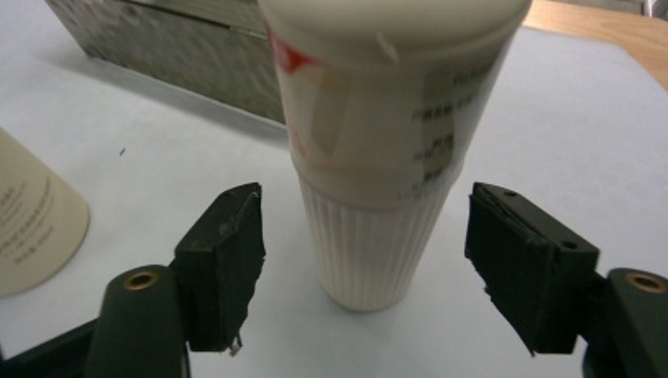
What's the straight distance from the wall at (174, 46) over to the point at (350, 276)?
21.1 centimetres
Give me the direct distance from the point at (393, 352) to the point at (169, 48).
25.3 centimetres
Depth check: is the wall at (174, 46) in front of the point at (393, 352) from the camera's point of view? Return a boolean.
False
Estimate, in the real 3D scene, the distance from the point at (478, 222) to the point at (155, 122).
27.0 centimetres
In this image, is the point at (169, 48) over 49 centimetres away from the camera? Return a boolean.
False
How far is the point at (478, 222) from where the picture was taken?
9.2 centimetres
